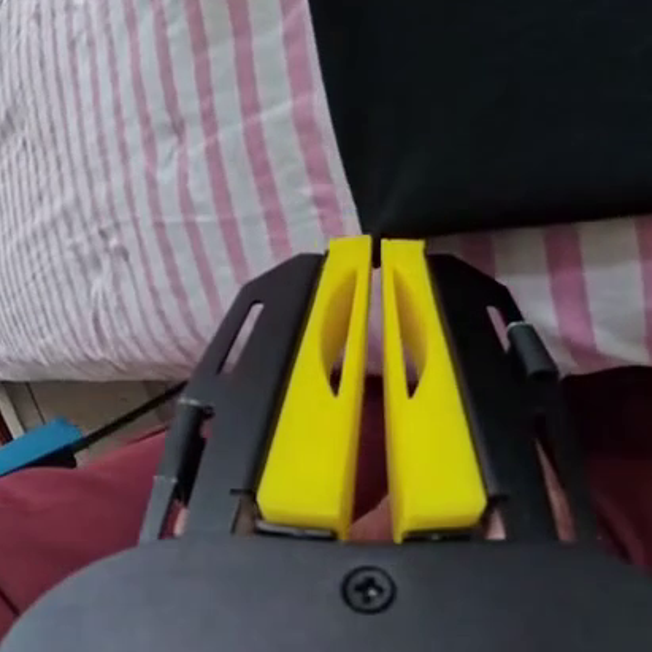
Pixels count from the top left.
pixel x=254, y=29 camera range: 20.9 cm
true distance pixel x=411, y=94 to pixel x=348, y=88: 3.0 cm
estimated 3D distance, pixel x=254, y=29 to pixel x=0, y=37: 48.9 cm
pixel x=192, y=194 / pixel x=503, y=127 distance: 20.3 cm
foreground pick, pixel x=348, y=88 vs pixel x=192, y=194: Pixel x=348, y=88
